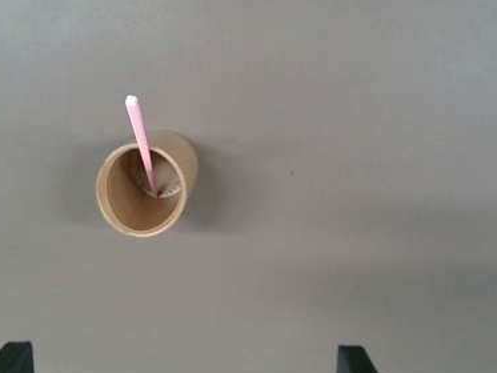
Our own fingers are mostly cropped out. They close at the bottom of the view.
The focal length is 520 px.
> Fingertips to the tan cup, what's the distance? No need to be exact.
Approximately 36 cm
